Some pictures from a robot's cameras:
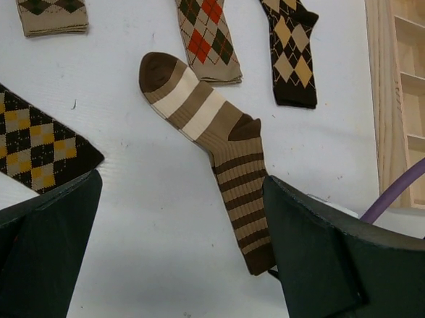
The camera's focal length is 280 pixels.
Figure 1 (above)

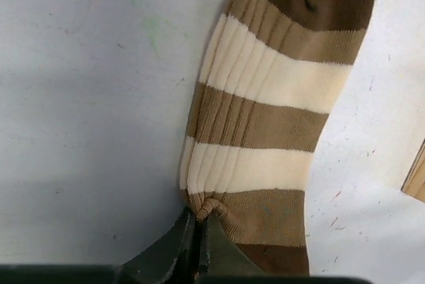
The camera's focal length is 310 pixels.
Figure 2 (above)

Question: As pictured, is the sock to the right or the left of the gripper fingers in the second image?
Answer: right

